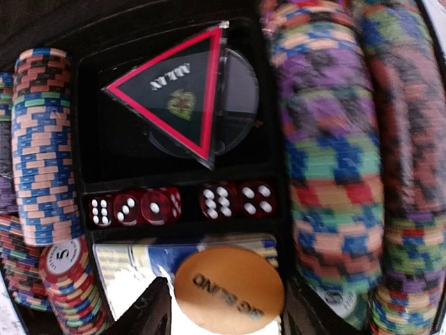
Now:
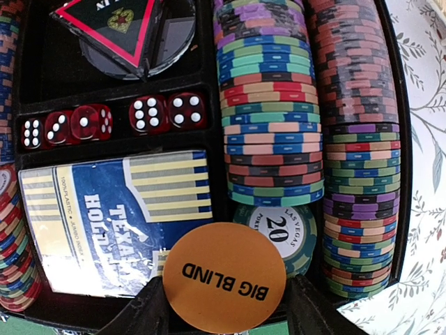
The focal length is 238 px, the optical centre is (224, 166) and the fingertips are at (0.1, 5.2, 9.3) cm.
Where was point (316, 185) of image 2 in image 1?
[374, 271]
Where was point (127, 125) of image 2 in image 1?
[195, 204]
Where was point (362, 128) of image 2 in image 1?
[420, 216]
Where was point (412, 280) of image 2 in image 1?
out of view
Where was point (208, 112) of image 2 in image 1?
[278, 202]
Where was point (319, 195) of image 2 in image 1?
[376, 279]
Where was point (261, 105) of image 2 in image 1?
[332, 208]
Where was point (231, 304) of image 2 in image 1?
out of view
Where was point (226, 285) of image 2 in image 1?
out of view
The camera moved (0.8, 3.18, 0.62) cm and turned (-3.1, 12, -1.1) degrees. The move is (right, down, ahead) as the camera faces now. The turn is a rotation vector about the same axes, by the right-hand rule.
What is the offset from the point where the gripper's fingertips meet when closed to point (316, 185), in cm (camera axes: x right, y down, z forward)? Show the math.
Match in image 1: (374, 271)
Lens distortion: too large to triangulate
Depth: about 7.9 cm
Right of the camera: about 3.2 cm
Down from the camera: about 0.7 cm
Offset = (right, down, depth) - fingertips = (3.2, 0.7, 7.9) - (0.1, 5.2, 9.3) = (3.1, -4.5, -1.4) cm
Between the fingers? no
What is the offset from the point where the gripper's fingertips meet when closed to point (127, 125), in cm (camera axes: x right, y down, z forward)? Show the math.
Match in image 1: (195, 204)
Lens distortion: small
With the camera's turn undone = (195, 204) rotated by (3.1, -12, 1.1) degrees = (142, 191)
Shift in y = 191 - 125 = 66 px
Pixels from centre = 191 - 166 = 25 px
Depth = (focal length * move down - pixels from centre * move ahead) / shift = (238 * 3.18 - 25 * 0.62) / 66 = (756.84 - 15.5) / 66 = 741.34 / 66 = 11.2 cm
Right of the camera: about -4.9 cm
Down from the camera: about -2.0 cm
Offset = (right, down, depth) - fingertips = (-4.9, -2.0, 11.2) - (0.1, 5.2, 9.3) = (-5.0, -7.2, 1.9) cm
Between the fingers? no
